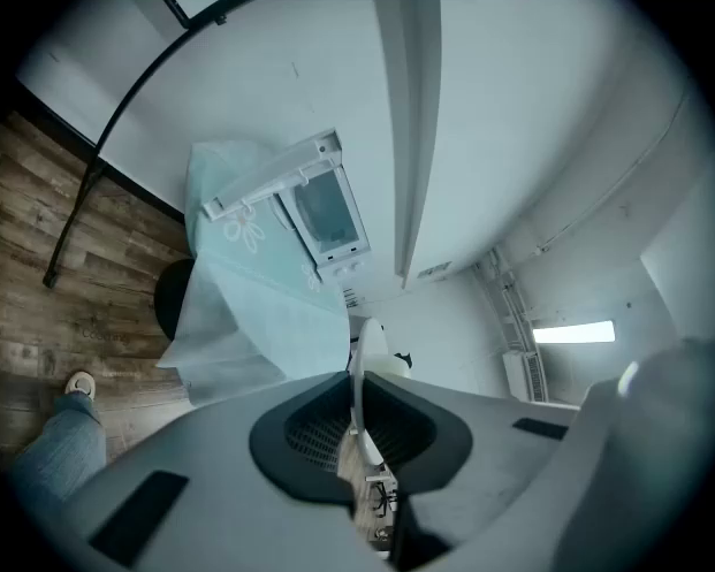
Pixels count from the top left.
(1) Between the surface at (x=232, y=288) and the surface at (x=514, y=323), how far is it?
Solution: 384.9 centimetres
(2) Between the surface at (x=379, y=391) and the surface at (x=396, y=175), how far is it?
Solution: 123.5 centimetres
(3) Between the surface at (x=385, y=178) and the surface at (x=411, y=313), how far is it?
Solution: 276.4 centimetres
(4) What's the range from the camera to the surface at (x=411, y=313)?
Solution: 332.6 centimetres
